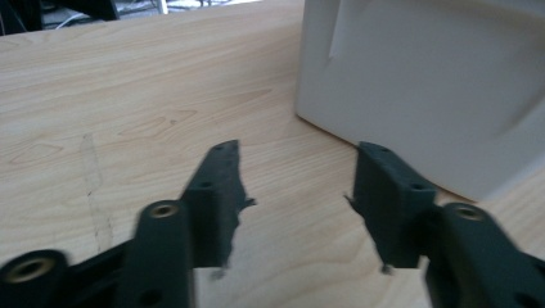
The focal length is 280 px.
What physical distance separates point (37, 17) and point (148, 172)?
155.2cm

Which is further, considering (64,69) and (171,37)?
(171,37)

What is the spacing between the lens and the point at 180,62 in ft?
0.938

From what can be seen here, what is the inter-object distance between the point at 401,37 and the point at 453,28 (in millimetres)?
24

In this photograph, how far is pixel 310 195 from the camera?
7.40 inches

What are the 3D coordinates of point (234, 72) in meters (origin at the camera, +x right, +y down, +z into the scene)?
(-0.038, -0.082, 0.279)

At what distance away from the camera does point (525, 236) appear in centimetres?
17.8

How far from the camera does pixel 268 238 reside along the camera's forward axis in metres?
0.167

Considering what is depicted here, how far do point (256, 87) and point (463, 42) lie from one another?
6.63 inches

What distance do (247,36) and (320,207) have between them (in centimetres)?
23.6

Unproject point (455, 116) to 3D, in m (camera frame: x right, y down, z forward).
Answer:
(0.106, -0.022, 0.161)

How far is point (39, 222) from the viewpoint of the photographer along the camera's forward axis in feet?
0.538

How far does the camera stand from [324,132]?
0.229m

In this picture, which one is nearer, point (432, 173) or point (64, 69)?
point (432, 173)

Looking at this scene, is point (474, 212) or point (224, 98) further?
point (224, 98)

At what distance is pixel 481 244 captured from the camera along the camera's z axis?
60 millimetres

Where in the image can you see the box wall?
(424, 82)

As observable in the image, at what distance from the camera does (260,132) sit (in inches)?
8.84
